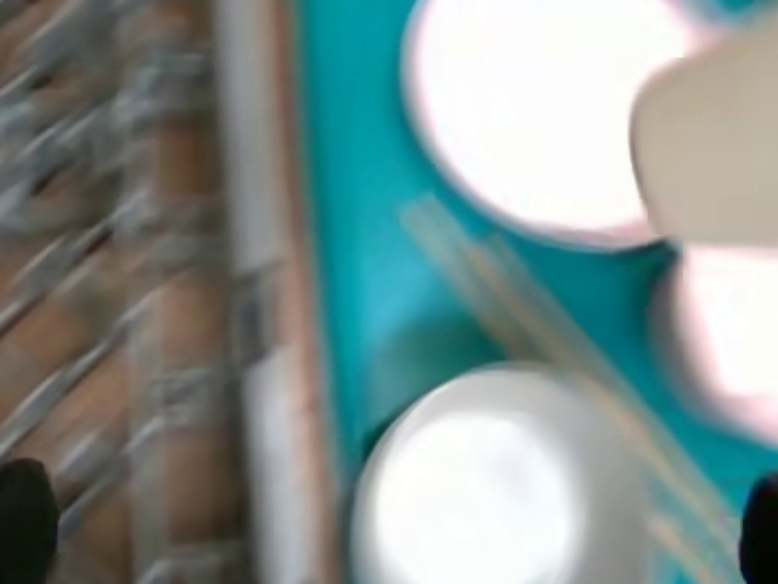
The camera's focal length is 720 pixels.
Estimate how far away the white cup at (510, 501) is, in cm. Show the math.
Actual size ≈ 12.6 cm
Endpoints: (356, 501), (648, 501)
Size in the image = 648 − 356 = 292 px
Distance from the camera = focal length × actual size / size in the image = 720 × 12.6 / 292 = 31.1 cm
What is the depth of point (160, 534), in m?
0.283
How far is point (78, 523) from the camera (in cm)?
27.9
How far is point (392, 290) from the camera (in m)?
0.341
